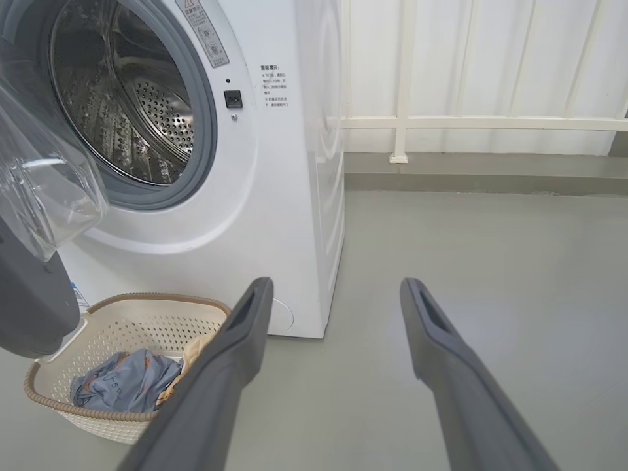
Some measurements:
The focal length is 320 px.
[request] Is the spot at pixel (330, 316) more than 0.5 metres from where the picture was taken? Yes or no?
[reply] Yes.
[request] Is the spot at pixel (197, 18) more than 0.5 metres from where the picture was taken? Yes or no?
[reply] No.
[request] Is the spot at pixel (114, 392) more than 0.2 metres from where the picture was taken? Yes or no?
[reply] Yes.
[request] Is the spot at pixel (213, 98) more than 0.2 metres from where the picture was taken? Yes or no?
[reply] Yes.
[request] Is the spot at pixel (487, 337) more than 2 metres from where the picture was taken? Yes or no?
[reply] No.
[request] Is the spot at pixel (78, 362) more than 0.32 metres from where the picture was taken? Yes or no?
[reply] Yes.
